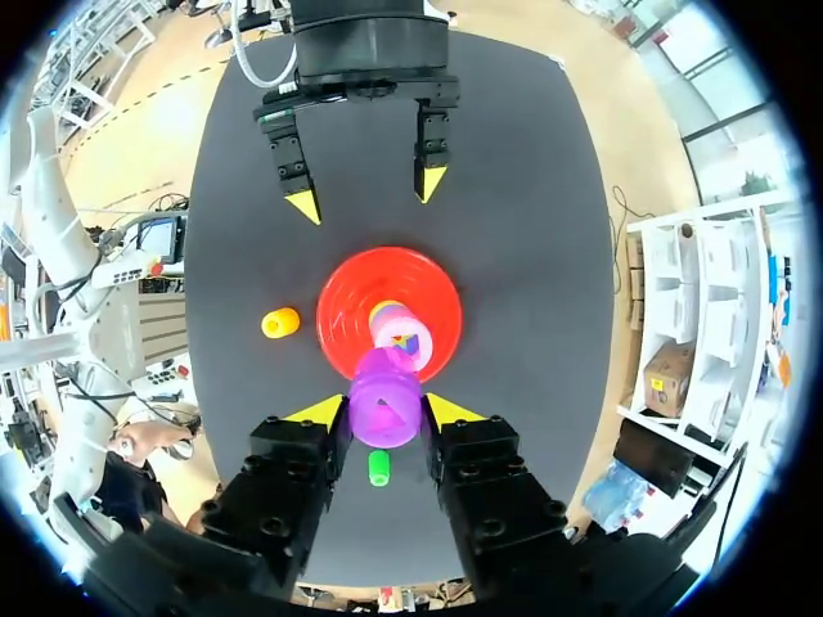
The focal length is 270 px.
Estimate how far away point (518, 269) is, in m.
0.330
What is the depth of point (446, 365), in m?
0.332
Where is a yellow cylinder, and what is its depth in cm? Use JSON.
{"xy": [280, 321], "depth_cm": 26.9}
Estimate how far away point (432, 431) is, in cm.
8.8
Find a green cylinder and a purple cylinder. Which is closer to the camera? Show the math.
Green cylinder: pixel (378, 459), depth ≈ 31.8 cm
Purple cylinder: pixel (387, 391), depth ≈ 10.0 cm
Depths: 10.0 < 31.8
Answer: purple cylinder
